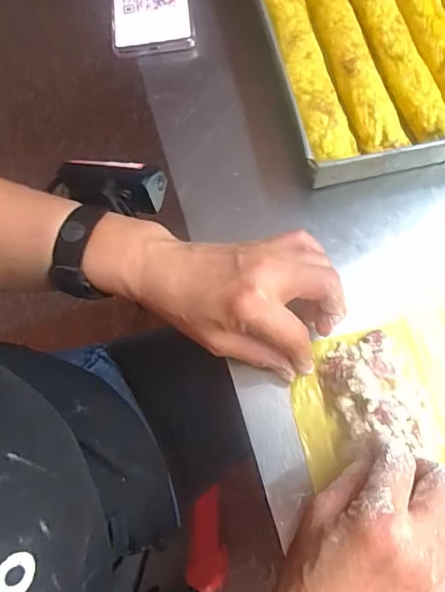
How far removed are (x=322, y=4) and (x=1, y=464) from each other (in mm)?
440

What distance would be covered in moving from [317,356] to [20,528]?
209 millimetres

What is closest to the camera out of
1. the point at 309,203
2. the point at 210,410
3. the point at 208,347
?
the point at 208,347

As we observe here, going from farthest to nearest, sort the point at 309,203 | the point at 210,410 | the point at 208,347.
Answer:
the point at 210,410, the point at 309,203, the point at 208,347

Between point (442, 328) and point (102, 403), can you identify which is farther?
point (102, 403)

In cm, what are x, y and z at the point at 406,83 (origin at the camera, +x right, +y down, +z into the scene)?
(16.4, -18.9, 37.3)

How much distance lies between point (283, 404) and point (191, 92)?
0.30 m

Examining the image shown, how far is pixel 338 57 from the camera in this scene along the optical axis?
388mm

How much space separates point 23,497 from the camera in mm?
208

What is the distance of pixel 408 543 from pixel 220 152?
1.070 feet

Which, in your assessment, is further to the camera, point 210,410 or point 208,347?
point 210,410

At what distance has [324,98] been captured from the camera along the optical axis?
375 millimetres

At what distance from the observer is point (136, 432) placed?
40.4 centimetres

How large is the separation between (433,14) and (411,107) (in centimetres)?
11.0

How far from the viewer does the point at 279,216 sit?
0.39 metres

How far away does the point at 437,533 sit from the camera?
0.751 ft

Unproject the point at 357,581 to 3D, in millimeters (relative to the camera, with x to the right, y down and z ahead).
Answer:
(67, 135, 223)

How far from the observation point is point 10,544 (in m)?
0.20

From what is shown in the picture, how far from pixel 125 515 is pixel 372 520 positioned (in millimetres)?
180

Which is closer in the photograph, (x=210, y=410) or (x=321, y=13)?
(x=321, y=13)

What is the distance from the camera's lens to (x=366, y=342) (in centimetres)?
32.7

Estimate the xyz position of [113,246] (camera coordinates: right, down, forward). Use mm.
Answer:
(-66, -35, 326)

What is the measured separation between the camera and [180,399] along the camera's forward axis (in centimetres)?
54.2
